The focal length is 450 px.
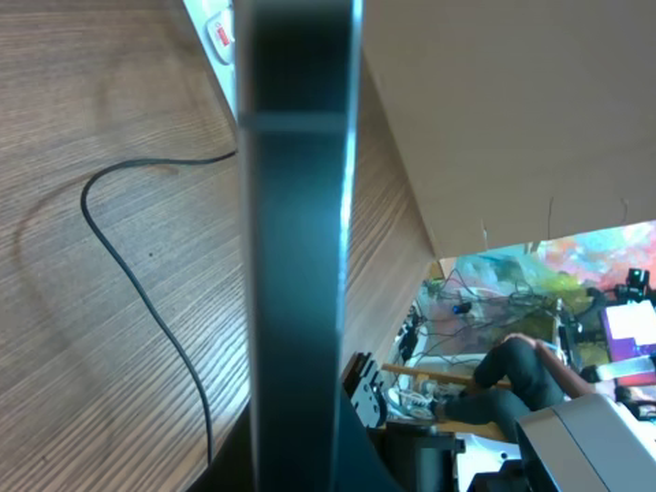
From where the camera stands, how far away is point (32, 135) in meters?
0.31

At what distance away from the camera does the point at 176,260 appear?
15.89 inches

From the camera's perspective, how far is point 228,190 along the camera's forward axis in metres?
0.47

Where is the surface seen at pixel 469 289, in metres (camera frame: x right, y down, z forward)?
(0.763, 0.235, 2.454)

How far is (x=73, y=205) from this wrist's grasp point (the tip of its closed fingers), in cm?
31.0

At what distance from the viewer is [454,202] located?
2.884ft

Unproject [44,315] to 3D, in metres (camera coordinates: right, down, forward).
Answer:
(-0.202, 0.049, 0.301)

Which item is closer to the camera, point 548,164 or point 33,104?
point 33,104

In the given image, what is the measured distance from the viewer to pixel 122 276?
0.36 meters

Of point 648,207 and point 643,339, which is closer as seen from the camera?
point 648,207

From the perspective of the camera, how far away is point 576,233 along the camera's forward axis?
81.0 cm

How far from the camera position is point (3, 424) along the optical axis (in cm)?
27.0

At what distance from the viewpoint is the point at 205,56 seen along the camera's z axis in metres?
0.48

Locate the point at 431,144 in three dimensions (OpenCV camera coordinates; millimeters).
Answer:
(191, -190, 841)

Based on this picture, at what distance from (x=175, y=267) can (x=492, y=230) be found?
660 mm

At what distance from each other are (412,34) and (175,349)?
0.65m

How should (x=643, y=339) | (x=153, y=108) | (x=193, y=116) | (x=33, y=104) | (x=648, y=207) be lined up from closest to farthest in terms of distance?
(x=33, y=104) < (x=153, y=108) < (x=193, y=116) < (x=648, y=207) < (x=643, y=339)

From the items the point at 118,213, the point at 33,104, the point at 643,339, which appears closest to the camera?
the point at 33,104

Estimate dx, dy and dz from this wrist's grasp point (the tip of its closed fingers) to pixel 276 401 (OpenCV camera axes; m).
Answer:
(0.000, -0.014, -0.037)

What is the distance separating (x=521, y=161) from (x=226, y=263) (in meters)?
0.58

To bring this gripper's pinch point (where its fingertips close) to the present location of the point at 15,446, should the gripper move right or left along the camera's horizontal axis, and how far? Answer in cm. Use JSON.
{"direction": "left", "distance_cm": 19.7}

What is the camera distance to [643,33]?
0.64m

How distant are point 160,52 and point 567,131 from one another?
632mm

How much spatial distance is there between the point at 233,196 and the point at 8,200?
0.22 meters

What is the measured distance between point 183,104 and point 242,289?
7.83 inches

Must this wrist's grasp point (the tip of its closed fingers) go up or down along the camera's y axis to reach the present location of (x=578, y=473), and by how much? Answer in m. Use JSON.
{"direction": "down", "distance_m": 0.018}

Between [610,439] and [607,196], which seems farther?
[607,196]
